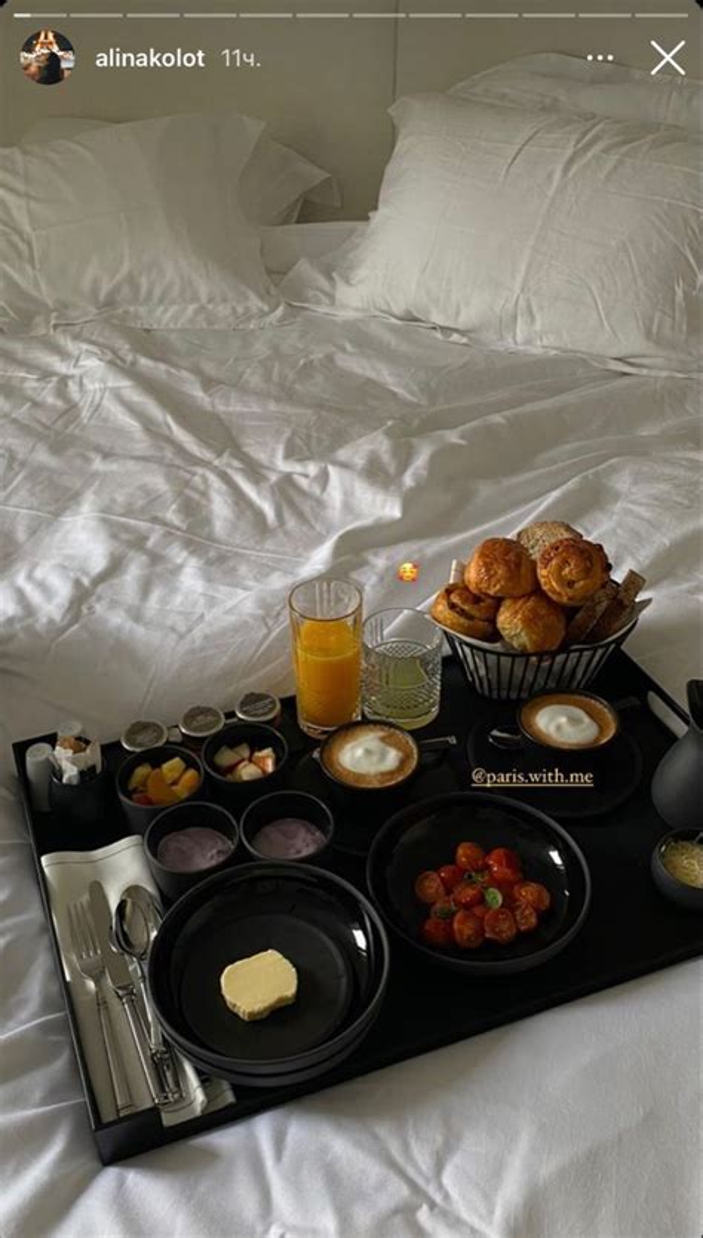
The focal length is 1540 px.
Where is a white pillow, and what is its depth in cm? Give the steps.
Location: (260, 172)
Edges: (31, 125), (337, 199)
Size in pixels = sqrt((337 - 31)**2 + (199 - 125)**2) = 315 px
Physical size ~ 50.9 cm
Depth = focal length * physical size / size in pixels = 1540 * 50.9 / 315 = 248.8 cm
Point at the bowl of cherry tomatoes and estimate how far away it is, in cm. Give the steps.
Location: (479, 881)
Edges: (370, 854), (586, 911)
Size in pixels = sqrt((586 - 370)**2 + (911 - 854)**2) = 223 px
Physical size ~ 16.7 cm
Depth = focal length * physical size / size in pixels = 1540 * 16.7 / 223 = 115.3 cm
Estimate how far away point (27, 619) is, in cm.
144.5
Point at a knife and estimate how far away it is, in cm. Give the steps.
Location: (123, 988)
Edges: (91, 884), (162, 1103)
Size in pixels = sqrt((162 - 91)**2 + (1103 - 884)**2) = 230 px
Physical size ~ 16.5 cm
Depth = focal length * physical size / size in pixels = 1540 * 16.5 / 230 = 110.5 cm
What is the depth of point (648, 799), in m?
1.257
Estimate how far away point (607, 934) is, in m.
1.138
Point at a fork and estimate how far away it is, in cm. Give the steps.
Location: (97, 979)
Edges: (76, 903), (126, 1112)
Size in pixels = sqrt((126 - 76)**2 + (1112 - 903)**2) = 215 px
Physical size ~ 15.5 cm
Depth = focal length * physical size / size in pixels = 1540 * 15.5 / 215 = 111.0 cm
